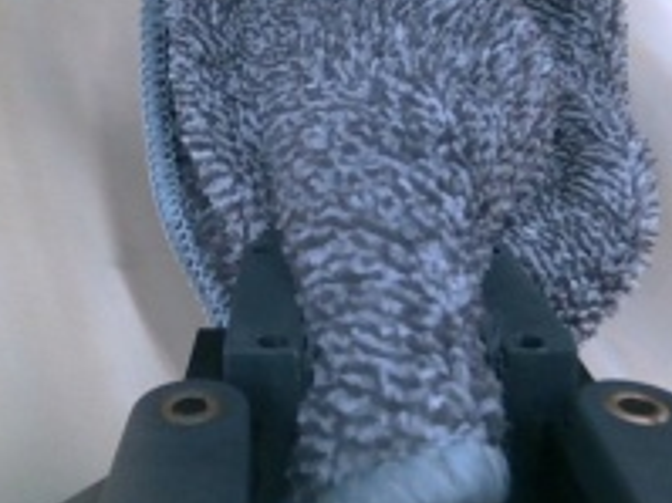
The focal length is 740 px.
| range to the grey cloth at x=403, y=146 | 3.5 inches |
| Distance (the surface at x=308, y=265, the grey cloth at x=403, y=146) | 0.8 inches |
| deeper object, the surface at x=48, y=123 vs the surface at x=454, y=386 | the surface at x=48, y=123 |
